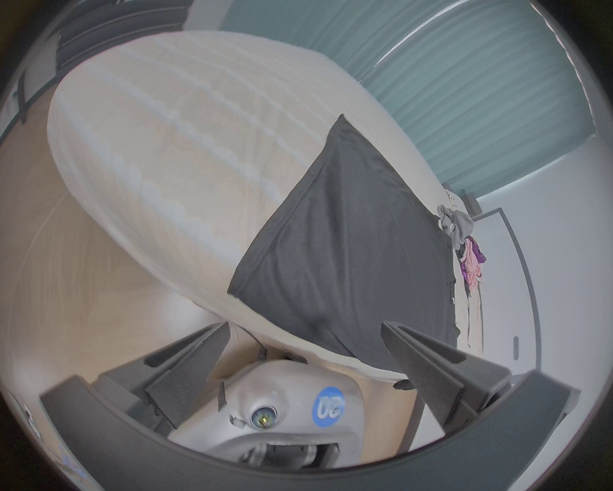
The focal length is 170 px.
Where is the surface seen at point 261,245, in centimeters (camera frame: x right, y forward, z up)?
(-3.9, 14.1, 0.1)

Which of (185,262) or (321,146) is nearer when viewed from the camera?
(185,262)

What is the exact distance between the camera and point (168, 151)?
114 millimetres

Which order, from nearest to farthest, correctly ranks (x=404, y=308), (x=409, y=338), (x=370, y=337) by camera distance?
1. (x=409, y=338)
2. (x=370, y=337)
3. (x=404, y=308)

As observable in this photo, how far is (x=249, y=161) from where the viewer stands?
0.160m

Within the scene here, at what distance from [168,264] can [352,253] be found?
0.203 meters

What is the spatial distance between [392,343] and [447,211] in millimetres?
827

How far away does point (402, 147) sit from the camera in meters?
0.626

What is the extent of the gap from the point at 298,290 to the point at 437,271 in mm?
421

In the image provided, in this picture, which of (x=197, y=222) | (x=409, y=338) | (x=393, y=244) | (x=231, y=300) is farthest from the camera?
(x=393, y=244)

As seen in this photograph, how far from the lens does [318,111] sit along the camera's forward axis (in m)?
0.285

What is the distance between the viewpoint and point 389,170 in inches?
14.32

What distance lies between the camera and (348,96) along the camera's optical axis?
18.46 inches

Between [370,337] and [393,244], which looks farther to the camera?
[393,244]

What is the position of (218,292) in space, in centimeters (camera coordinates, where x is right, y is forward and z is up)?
(-8.2, 14.2, -4.3)

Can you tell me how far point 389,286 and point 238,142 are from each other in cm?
27.0

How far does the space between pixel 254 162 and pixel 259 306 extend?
145 millimetres

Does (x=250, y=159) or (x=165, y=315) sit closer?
(x=250, y=159)

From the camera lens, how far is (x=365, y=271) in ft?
0.660

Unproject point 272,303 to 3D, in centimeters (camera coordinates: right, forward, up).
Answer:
(-2.9, 13.6, -4.9)

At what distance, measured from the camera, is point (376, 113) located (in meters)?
0.622

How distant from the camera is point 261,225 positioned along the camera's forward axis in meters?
0.148

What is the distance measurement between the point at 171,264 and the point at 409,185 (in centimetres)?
57.6
